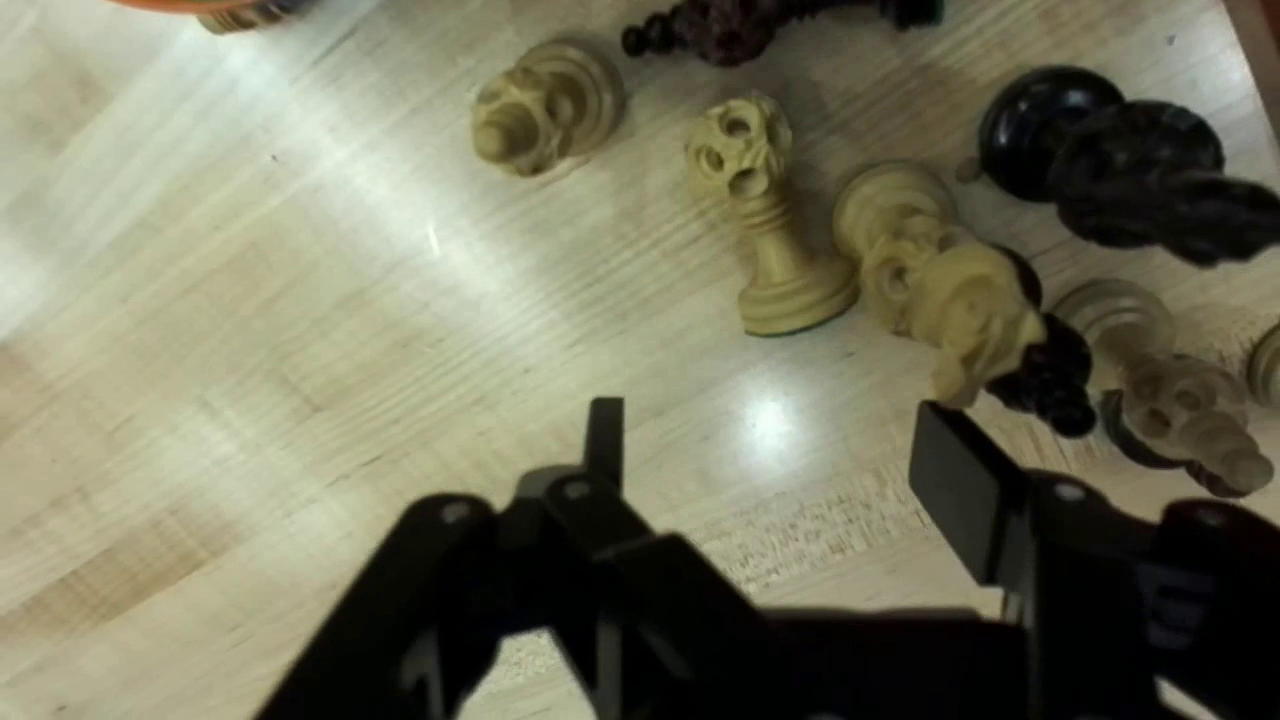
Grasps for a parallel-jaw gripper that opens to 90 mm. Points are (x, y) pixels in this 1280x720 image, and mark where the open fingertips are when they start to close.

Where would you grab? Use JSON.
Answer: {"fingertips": [[495, 14], [592, 199]]}

